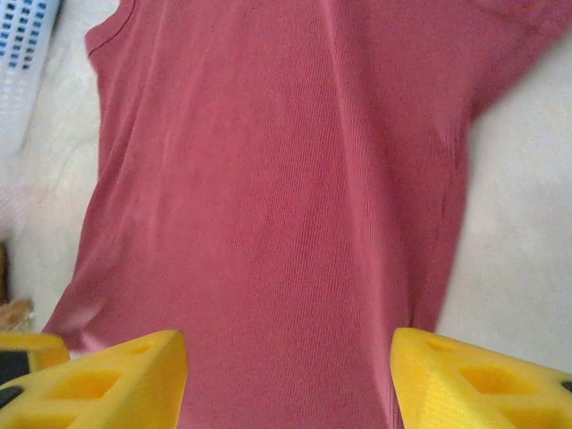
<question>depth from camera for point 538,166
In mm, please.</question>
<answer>134 mm.</answer>
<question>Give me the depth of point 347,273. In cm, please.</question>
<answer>18.5 cm.</answer>
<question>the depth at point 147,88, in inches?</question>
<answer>11.6 in.</answer>
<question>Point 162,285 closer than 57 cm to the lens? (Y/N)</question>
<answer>Y.</answer>
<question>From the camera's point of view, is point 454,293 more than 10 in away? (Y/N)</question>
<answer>N.</answer>
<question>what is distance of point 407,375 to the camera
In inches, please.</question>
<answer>3.2 in.</answer>
